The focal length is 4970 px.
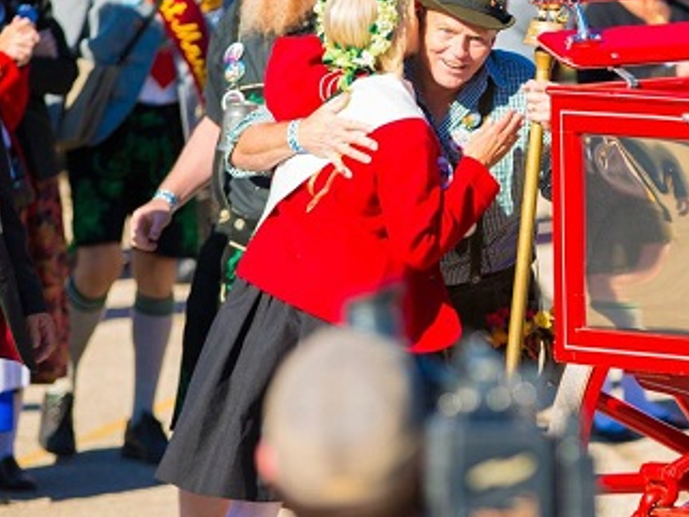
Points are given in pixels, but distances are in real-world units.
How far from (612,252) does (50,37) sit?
5913mm

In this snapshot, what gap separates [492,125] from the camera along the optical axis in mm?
10859

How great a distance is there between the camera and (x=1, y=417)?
12438 millimetres

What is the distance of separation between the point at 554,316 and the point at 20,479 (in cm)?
574

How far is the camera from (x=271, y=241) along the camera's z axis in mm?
10689

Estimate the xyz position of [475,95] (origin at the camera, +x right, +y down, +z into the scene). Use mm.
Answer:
(298, -371, 11301)

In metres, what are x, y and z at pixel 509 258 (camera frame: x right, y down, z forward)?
(0.38, 0.00, 11.48)

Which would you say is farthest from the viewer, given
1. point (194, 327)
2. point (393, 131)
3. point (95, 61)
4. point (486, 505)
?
point (95, 61)

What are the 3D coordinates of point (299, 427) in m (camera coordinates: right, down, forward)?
(-0.04, 0.17, 4.89)

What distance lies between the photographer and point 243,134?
11.5 m

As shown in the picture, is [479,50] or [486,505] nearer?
[486,505]

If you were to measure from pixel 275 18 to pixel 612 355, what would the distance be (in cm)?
215

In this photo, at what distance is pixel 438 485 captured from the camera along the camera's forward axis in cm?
469

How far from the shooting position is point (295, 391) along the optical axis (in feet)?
16.2

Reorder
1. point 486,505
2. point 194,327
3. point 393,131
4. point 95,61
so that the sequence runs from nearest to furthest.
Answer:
point 486,505 < point 393,131 < point 194,327 < point 95,61

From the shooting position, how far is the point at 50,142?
635 inches

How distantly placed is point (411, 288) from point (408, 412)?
562 centimetres

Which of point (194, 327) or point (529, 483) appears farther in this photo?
point (194, 327)

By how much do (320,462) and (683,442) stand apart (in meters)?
6.79

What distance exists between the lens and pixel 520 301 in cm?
1111

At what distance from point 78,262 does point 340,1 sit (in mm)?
6582

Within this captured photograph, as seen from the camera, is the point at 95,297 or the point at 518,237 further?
the point at 95,297

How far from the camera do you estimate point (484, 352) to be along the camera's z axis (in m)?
5.12
